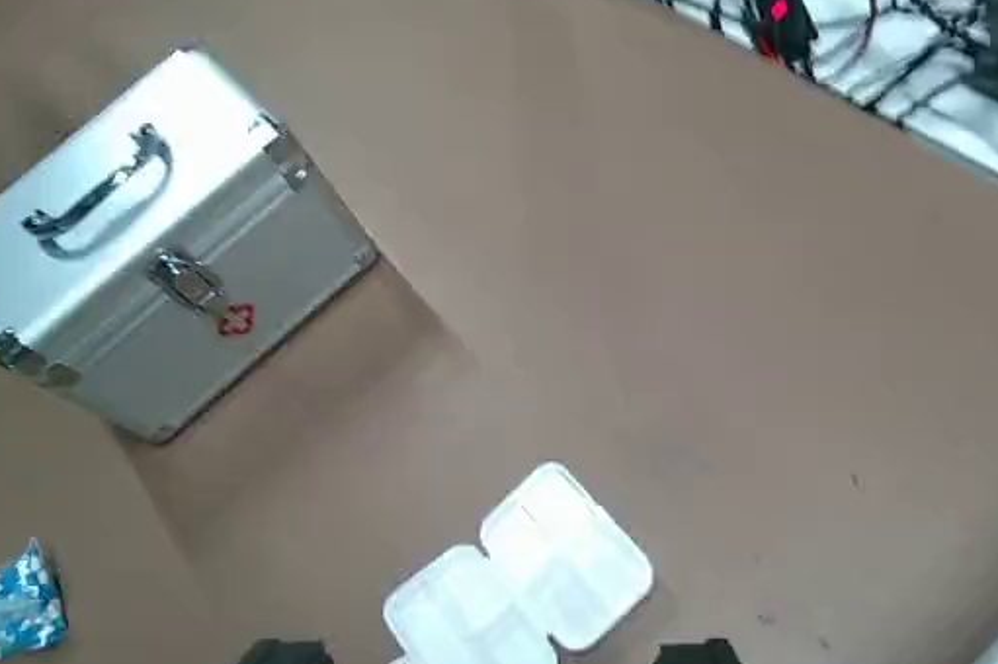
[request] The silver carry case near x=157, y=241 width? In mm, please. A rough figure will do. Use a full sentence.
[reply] The real-world width of the silver carry case near x=157, y=241 is close to 244 mm.
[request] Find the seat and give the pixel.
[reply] I don't see the seat anywhere in the frame.
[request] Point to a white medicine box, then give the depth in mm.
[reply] x=520, y=598, 480 mm
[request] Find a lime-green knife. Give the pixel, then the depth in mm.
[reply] The camera can't see the lime-green knife from here.
